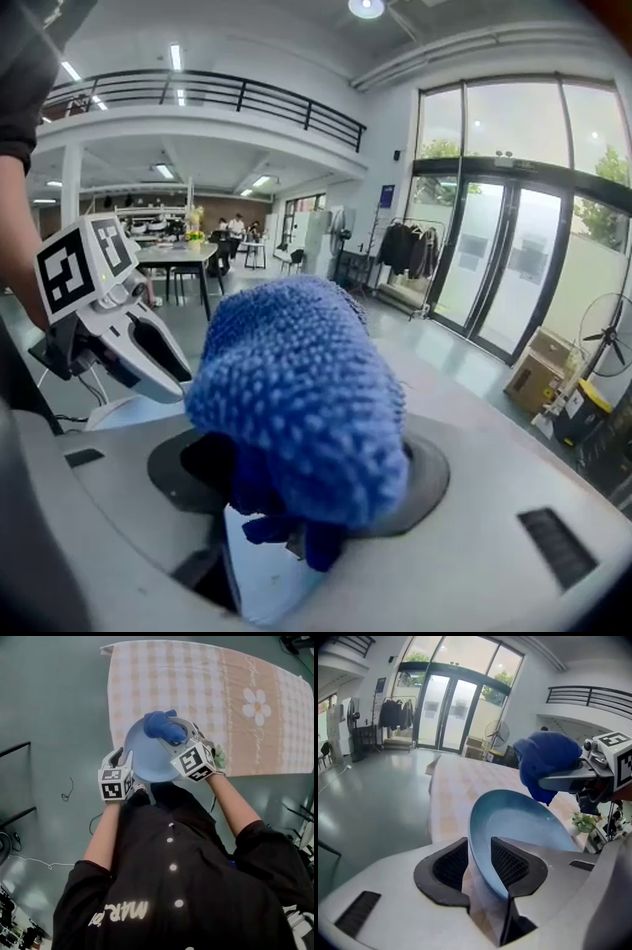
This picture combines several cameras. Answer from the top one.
Operator: Can you tell how far the spot at pixel (219, 190) is from the camera? Round it. Spell it out.
Robot: four hundred thirty-two centimetres
Operator: Can you tell how far the spot at pixel (342, 146) is from the camera? Round it. Spell it out.
Robot: two hundred eighty centimetres
Operator: Can you tell how far the spot at pixel (170, 288) is from the camera? Round it. Spell it out.
Robot: two hundred sixteen centimetres
Operator: Can you tell how far the spot at pixel (466, 326) is from the camera? Round it. Spell it out.
Robot: two hundred forty-seven centimetres
Operator: Can you tell how far the spot at pixel (323, 230) is from the camera? Round it. Spell it out.
Robot: four hundred six centimetres
Operator: Can you tell how far the spot at pixel (351, 165) is from the camera? Round it. Spell it out.
Robot: three hundred sixteen centimetres
Operator: distance camera the spot at pixel (382, 205)
Round it. Spell it out.
Robot: three hundred seventeen centimetres
Operator: How far is the spot at pixel (351, 165) to the spot at pixel (170, 288)? Round it. Spell it out.
Robot: four hundred centimetres
